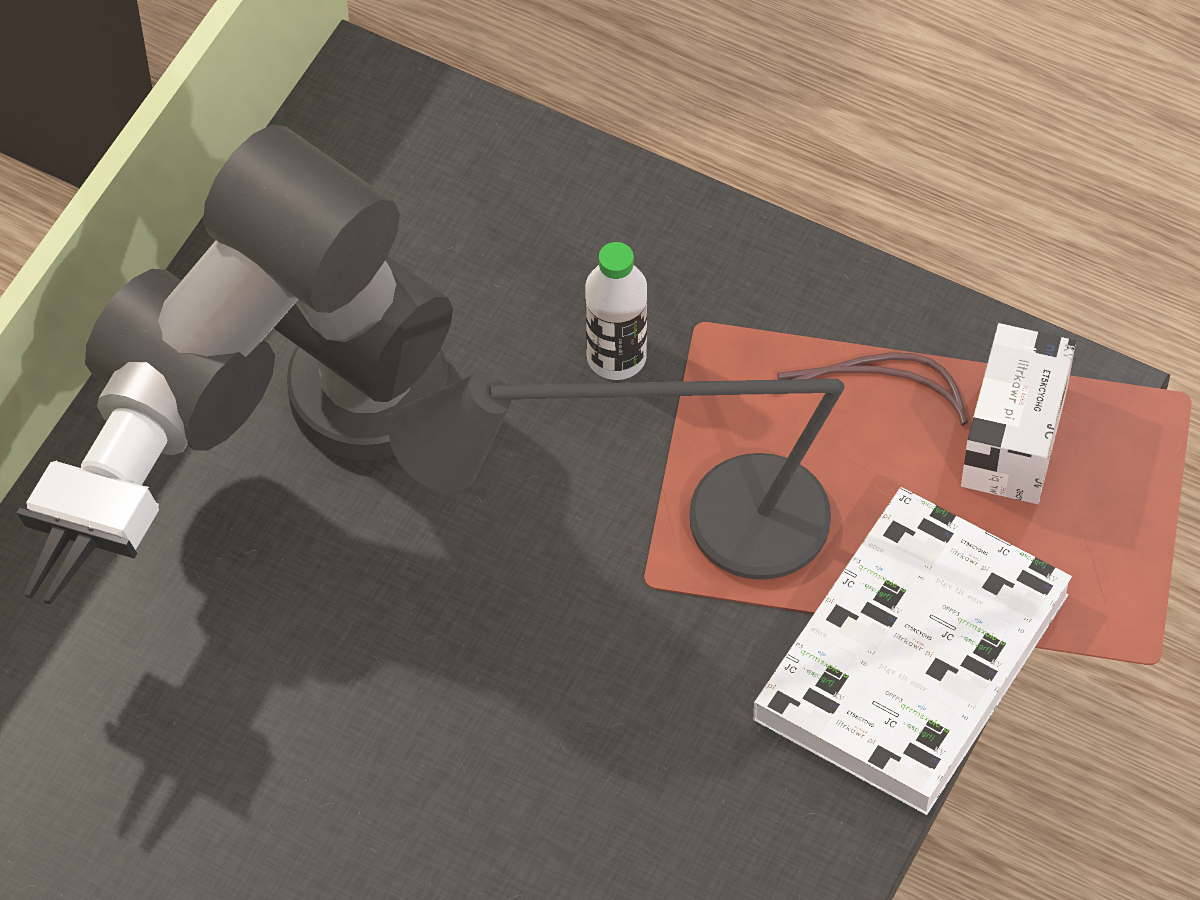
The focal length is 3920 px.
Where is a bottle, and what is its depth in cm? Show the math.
Pixel: (616, 314)
Endpoints: (586, 311), (646, 311)
Apparent size = 646 - 586 = 60 px
Real size ≈ 5.3 cm
Depth = focal length × real size / apparent size = 3920 × 5.3 / 60 = 346.3 cm
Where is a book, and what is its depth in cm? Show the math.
Pixel: (912, 650)
Endpoints: (828, 594), (998, 703)
Apparent size = √((998 - 828)² + (703 - 594)²) = 202 px
Real size ≈ 17.5 cm
Depth = focal length × real size / apparent size = 3920 × 17.5 / 202 = 339.6 cm
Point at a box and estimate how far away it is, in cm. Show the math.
Pixel: (1018, 413)
Endpoints: (997, 494), (1038, 332)
Apparent size = √((1038 - 997)² + (494 - 332)²) = 167 px
Real size ≈ 14.7 cm
Depth = focal length × real size / apparent size = 3920 × 14.7 / 167 = 345.1 cm
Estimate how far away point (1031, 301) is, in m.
4.457
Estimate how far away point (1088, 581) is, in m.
3.417
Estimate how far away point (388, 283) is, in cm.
333.6
